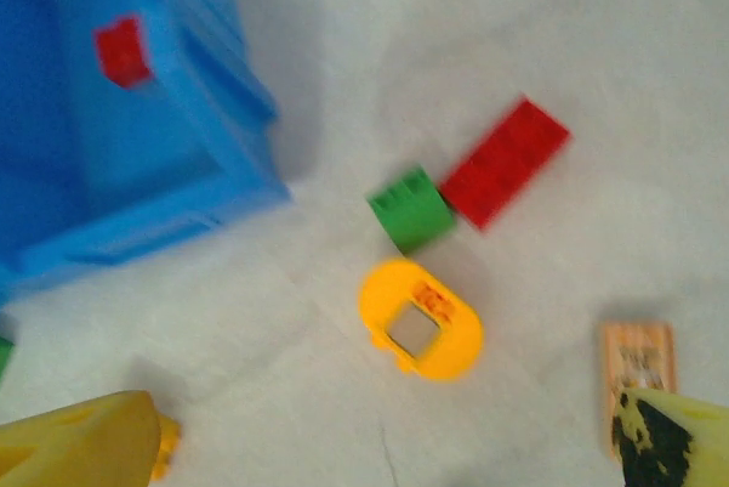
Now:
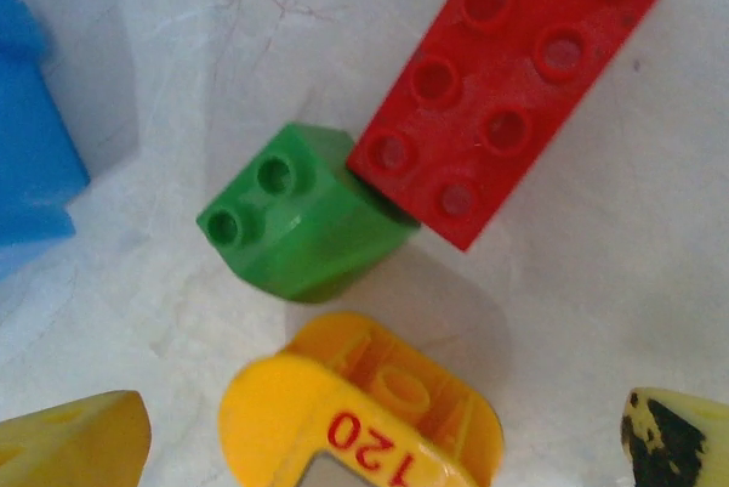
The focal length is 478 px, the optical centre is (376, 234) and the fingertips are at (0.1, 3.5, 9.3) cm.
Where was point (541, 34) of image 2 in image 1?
[520, 151]
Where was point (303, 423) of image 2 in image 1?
[402, 288]
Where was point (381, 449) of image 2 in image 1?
[437, 300]
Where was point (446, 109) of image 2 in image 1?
[483, 171]
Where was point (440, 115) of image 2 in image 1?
[480, 173]
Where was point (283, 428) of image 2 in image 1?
[391, 291]
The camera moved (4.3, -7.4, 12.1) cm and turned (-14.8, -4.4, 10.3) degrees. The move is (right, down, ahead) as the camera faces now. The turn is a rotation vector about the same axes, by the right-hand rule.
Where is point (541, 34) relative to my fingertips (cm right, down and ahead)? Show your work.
Same point in image 1: (520, 151)
Lens distortion: small
With the camera's turn undone = (520, 151) rotated by (14.8, 4.4, -10.3) degrees = (545, -21)
Parallax in y = -21 - 34 = -55 px
Pixels from centre = -21 - 234 = -255 px
Depth = (focal length × move down - pixels from centre × move ahead) / parallax = (478 × (-7.4) - (-255) × 12.1) / (-55) = (-3537.2 - (-3085.5)) / (-55) = -451.7 / (-55) = 8.2 cm
Right of the camera = (x - centre x) × depth / focal length = (541 - 376) × 8.2 / 478 = 2.8 cm
Down from the camera = (y - centre y) × depth / focal length = (34 - 234) × 8.2 / 478 = -3.4 cm
Offset = (right, down, depth) - fingertips = (2.8, -3.4, 8.2) - (0.1, 3.5, 9.3) = (2.7, -6.9, -1.1) cm
Between the fingers? no
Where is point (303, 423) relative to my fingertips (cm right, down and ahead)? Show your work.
Same point in image 1: (402, 288)
Lens distortion: small
With the camera's turn undone = (402, 288) rotated by (14.8, 4.4, -10.3) degrees = (437, 155)
Parallax in y = 155 - 423 = -268 px
Pixels from centre = 155 - 234 = -79 px
Depth = (focal length × move down - pixels from centre × move ahead) / parallax = (478 × (-7.4) - (-79) × 12.1) / (-268) = (-3537.2 - (-955.9)) / (-268) = -2581.3 / (-268) = 9.6 cm
Right of the camera = (x - centre x) × depth / focal length = (303 - 376) × 9.6 / 478 = -1.5 cm
Down from the camera = (y - centre y) × depth / focal length = (423 - 234) × 9.6 / 478 = 3.8 cm
Offset = (right, down, depth) - fingertips = (-1.5, 3.8, 9.6) - (0.1, 3.5, 9.3) = (-1.6, 0.3, 0.3) cm
Between the fingers? yes
